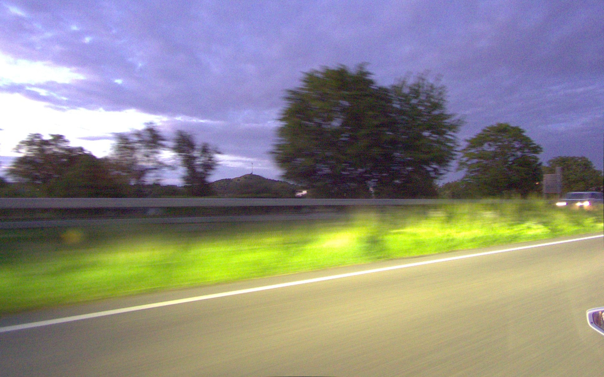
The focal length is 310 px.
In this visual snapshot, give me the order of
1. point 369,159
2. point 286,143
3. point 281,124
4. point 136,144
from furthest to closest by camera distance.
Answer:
1. point 136,144
2. point 286,143
3. point 369,159
4. point 281,124

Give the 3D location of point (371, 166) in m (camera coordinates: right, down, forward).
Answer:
(5.51, -1.88, 25.49)

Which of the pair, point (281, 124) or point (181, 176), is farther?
point (181, 176)

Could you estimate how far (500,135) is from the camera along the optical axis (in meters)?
41.1

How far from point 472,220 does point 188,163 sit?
107 feet

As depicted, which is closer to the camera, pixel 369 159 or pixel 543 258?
pixel 543 258

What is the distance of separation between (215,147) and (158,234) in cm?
3331

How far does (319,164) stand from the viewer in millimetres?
25368

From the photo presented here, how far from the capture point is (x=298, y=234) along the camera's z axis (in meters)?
7.52

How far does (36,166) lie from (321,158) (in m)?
55.6

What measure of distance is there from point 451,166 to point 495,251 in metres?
22.3

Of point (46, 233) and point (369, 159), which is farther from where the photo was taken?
point (369, 159)

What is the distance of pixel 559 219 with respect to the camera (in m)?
11.9

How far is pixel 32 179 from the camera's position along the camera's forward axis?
51.9 meters

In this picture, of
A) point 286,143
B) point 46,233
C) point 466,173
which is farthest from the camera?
point 466,173

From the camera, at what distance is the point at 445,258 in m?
6.71

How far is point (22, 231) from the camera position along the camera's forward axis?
5607 mm

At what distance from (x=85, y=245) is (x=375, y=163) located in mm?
22395

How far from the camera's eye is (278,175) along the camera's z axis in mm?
23611

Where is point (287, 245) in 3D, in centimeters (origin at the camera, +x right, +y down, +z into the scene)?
(-35, 107, 631)

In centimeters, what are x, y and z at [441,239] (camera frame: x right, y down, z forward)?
(345, 117, 777)

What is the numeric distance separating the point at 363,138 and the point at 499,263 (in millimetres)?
16777

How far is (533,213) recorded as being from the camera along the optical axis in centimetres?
1253
